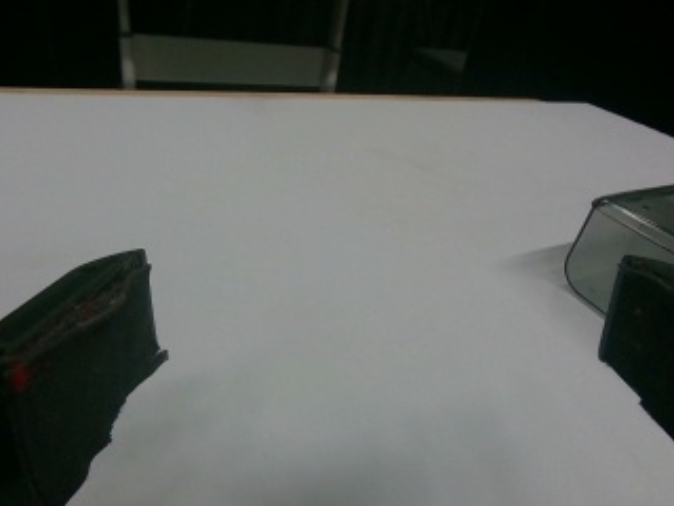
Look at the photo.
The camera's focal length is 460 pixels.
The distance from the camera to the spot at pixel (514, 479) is 143mm.
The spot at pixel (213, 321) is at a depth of 178mm.
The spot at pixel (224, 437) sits 138mm from the camera.
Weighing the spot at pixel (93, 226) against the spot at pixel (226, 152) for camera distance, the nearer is the spot at pixel (93, 226).
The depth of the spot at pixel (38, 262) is 188mm.
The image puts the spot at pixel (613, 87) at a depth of 766mm.
